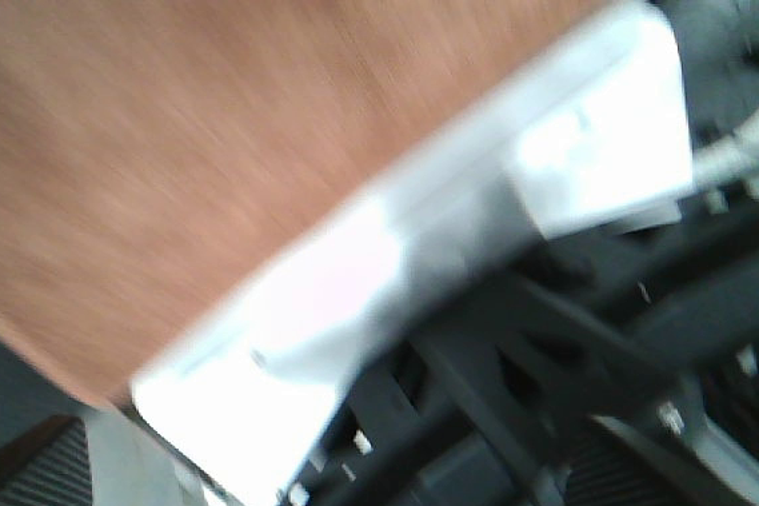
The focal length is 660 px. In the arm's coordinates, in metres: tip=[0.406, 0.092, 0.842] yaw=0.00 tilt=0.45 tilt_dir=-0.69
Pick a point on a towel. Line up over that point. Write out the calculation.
Towel: at (174, 159)
Where the gripper would land: (210, 201)
Gap right in the image ≈ -0.009 m
Gap up in the image ≈ 0.015 m
Image right, in the arm's axes = (cos(yaw), sin(yaw)) = (cos(0.00), sin(0.00)) = (1.000, 0.000)
Image up, in the arm's axes = (-sin(yaw), cos(yaw)) = (0.000, 1.000)
Move = gap right * image right + gap up * image up = -0.009 * (1.000, 0.000) + 0.015 * (0.000, 1.000) = (-0.009, 0.015) m
New position = tip + move = (0.406, 0.092) + (-0.009, 0.015) = (0.397, 0.107) m
Length of the move = sqrt((-0.009)^2 + 0.015^2) = 0.017 m
Already lined up (within 0.02 m)? 0.017 < 0.02, so yes
